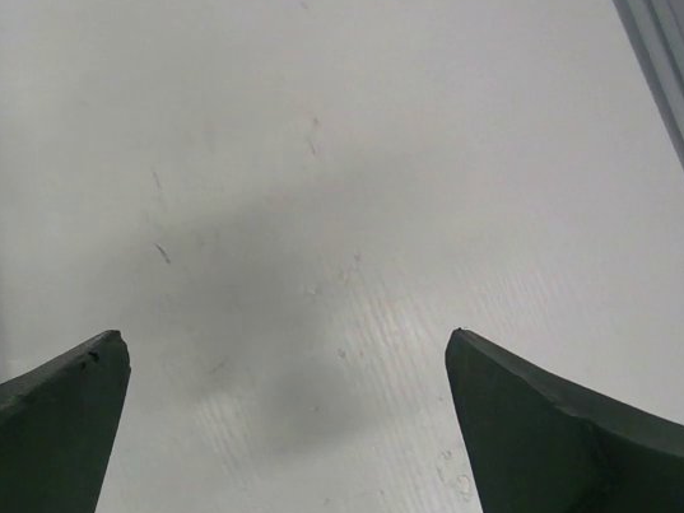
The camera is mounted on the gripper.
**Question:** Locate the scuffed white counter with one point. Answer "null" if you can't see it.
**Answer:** (326, 159)

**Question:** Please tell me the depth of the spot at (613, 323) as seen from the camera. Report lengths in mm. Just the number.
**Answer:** 313

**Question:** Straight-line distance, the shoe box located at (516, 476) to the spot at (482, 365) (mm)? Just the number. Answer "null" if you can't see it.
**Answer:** null

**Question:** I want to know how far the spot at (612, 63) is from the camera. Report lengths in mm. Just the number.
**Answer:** 333

